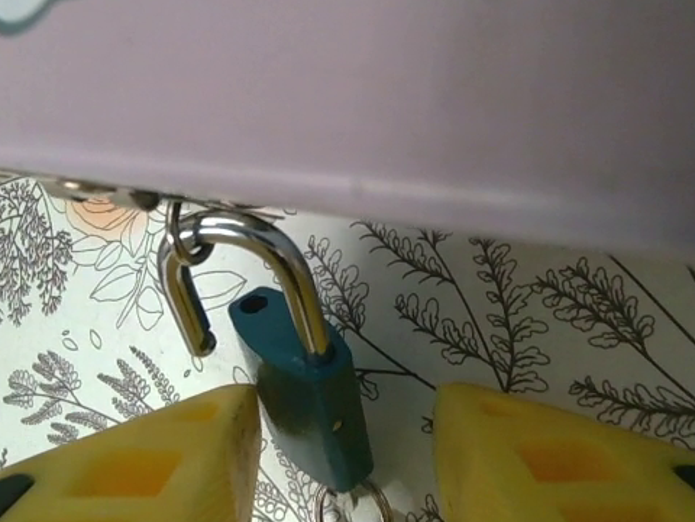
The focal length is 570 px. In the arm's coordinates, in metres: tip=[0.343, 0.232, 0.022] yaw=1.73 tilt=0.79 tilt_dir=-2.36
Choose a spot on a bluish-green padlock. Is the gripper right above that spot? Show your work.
Bluish-green padlock: pixel (310, 392)
Going straight down, the gripper lands at: (348, 408)
Offset right in the picture ≈ 0.002 m
Offset up in the picture ≈ 0.005 m
Picture right, in the arm's axes = (cos(yaw), sin(yaw)) = (cos(1.73), sin(1.73)) = (-0.159, 0.987)
Picture up, in the arm's axes = (-sin(yaw), cos(yaw)) = (-0.987, -0.159)
Move = offset right · picture right + offset up · picture up = 0.002 · (-0.159, 0.987) + 0.005 · (-0.987, -0.159) = (-0.005, 0.001) m
New position = tip + move = (0.343, 0.232) + (-0.005, 0.001) = (0.338, 0.233) m
Length of the move = √((-0.005)² + 0.001²) = 0.005 m
Lined up (within 0.02 m)? 0.005 < 0.02, so yes
